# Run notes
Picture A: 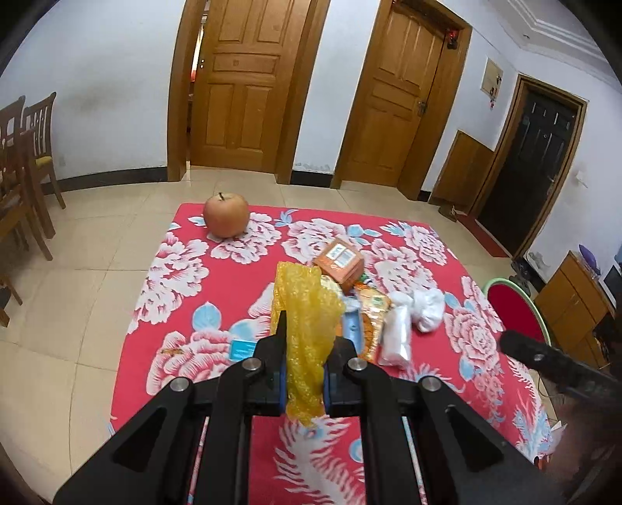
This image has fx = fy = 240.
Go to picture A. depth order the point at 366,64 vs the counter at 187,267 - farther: the point at 366,64
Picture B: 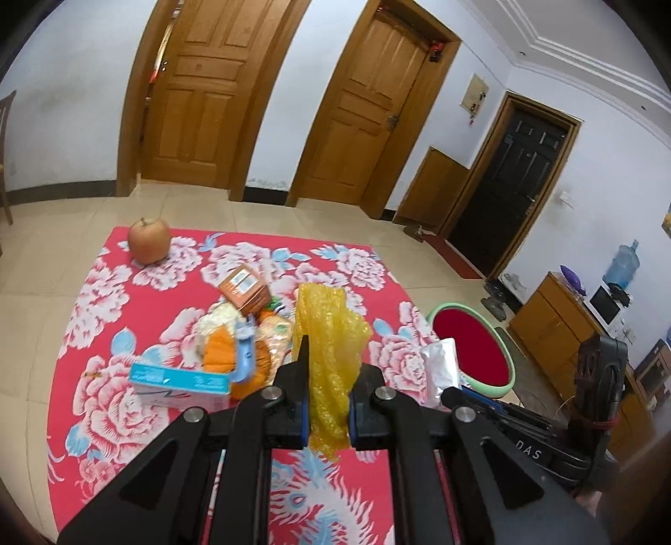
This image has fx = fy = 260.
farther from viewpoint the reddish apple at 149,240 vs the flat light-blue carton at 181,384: the reddish apple
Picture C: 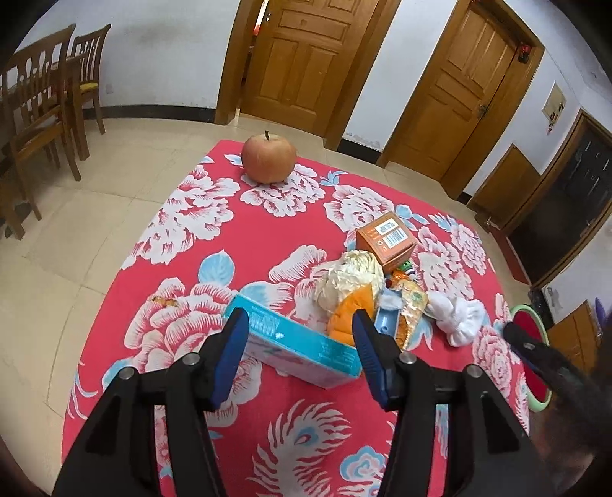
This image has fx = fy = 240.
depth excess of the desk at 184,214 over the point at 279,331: 3.7in
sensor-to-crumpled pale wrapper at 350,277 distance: 6.7in
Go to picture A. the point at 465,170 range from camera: 82.0in
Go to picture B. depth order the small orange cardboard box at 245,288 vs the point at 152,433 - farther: the small orange cardboard box at 245,288
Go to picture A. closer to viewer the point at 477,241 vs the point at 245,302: the point at 245,302
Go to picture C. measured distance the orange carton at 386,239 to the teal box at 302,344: 5.0in
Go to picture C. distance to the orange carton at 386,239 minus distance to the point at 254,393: 2.5in
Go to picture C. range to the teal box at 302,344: 5.1in
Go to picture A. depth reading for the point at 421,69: 60.6in
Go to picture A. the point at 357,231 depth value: 17.0in
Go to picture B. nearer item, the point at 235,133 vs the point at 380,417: the point at 380,417
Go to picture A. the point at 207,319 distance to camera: 9.2in
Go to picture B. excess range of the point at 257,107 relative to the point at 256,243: 36.4in
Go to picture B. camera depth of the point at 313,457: 7.9in
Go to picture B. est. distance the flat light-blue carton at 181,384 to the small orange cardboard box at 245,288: 5.2in
